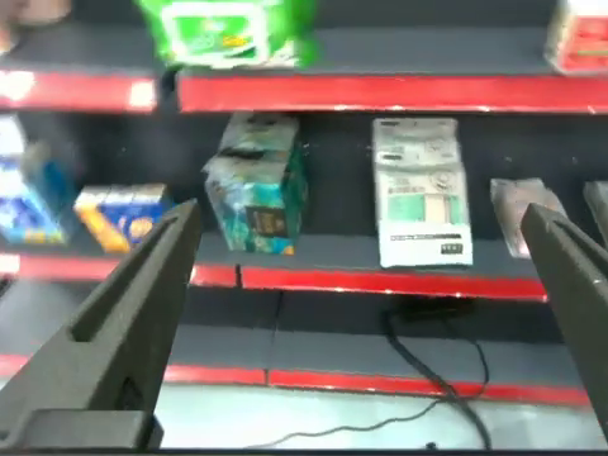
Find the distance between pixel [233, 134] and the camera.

789 millimetres

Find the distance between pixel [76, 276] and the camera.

876 millimetres

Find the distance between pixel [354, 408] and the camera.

1089 millimetres

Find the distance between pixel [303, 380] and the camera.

1042 millimetres

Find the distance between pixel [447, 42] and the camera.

544 millimetres

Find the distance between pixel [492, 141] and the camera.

866 millimetres

